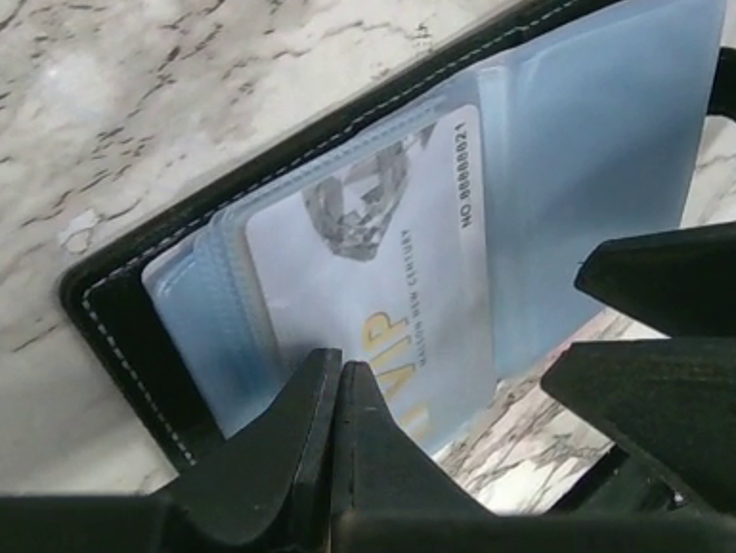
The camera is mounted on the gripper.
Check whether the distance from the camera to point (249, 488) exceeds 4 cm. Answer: Yes
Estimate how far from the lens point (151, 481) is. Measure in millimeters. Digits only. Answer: 151
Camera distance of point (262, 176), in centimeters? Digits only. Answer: 13.2
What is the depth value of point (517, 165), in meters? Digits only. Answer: 0.164
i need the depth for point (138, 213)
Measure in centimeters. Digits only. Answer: 12.2
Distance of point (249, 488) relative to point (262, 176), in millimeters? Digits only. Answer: 65
